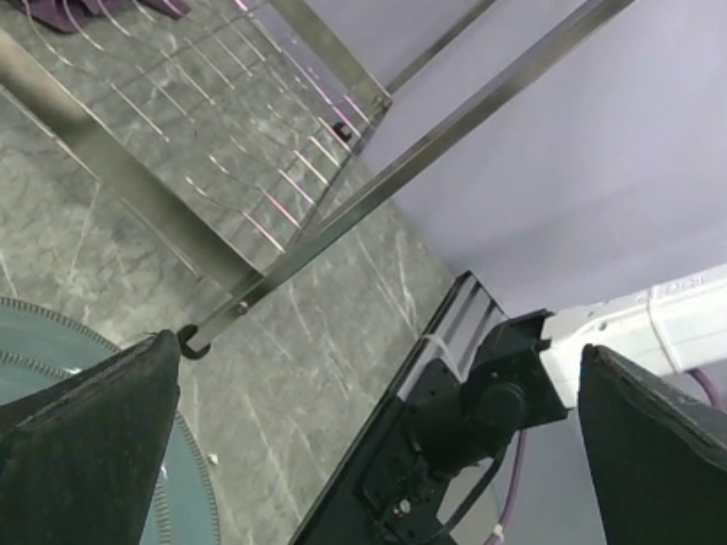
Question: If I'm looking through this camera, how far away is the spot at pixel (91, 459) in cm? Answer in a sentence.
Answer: The camera sees the spot at pixel (91, 459) at a depth of 11 cm.

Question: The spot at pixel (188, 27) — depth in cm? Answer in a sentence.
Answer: From where the picture was taken, the spot at pixel (188, 27) is about 66 cm away.

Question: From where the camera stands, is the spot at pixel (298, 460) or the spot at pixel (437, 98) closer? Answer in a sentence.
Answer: From the camera's viewpoint, the closer of the spot at pixel (298, 460) and the spot at pixel (437, 98) is the spot at pixel (298, 460).

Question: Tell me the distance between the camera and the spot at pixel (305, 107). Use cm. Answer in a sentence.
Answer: The spot at pixel (305, 107) appears at a camera distance of 75 cm.

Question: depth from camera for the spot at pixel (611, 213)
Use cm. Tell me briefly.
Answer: The depth of the spot at pixel (611, 213) is 74 cm.

